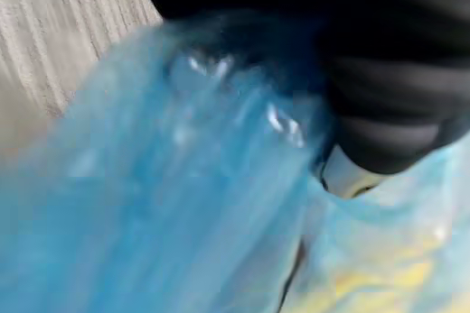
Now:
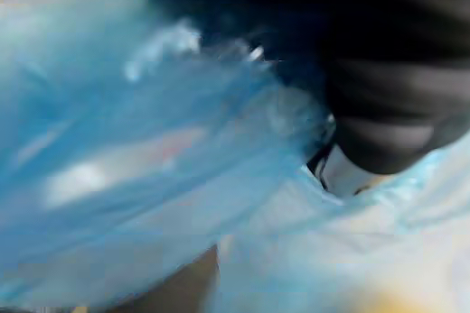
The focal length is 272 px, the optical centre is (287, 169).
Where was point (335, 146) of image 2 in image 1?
on the gripper
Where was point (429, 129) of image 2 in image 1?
on the gripper
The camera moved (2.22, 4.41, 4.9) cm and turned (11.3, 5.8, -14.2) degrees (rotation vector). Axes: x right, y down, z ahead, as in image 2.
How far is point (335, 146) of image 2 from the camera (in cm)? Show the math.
Same point in image 1: it moves with the camera, so can't triangulate
Estimated depth ≈ 9.7 cm
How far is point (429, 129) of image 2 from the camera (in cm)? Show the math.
Same point in image 1: it moves with the camera, so can't triangulate
Estimated depth ≈ 7.9 cm
